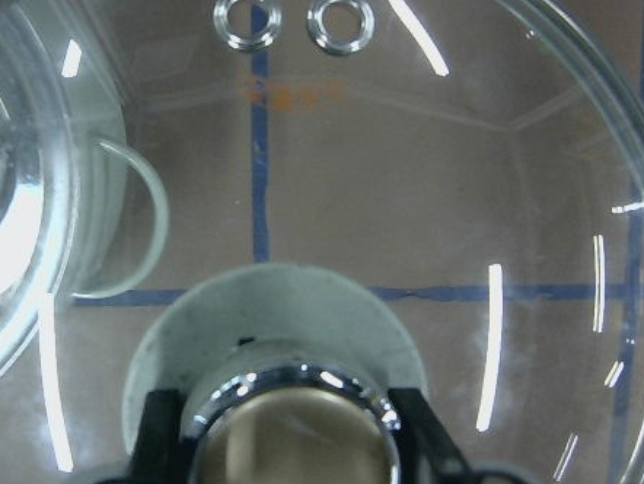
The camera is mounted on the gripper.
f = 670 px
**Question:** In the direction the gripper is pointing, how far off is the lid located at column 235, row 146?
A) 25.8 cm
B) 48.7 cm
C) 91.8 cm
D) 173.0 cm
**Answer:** A)

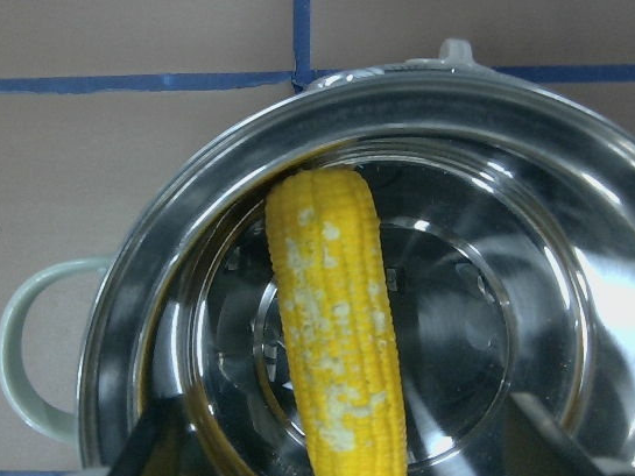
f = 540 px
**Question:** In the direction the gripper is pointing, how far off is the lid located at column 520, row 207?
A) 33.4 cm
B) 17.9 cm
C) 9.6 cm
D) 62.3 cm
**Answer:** C)

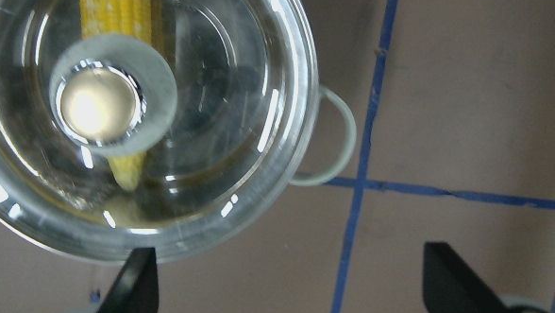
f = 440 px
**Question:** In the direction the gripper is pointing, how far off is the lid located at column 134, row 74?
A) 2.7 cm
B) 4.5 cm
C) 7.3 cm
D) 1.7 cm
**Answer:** C)

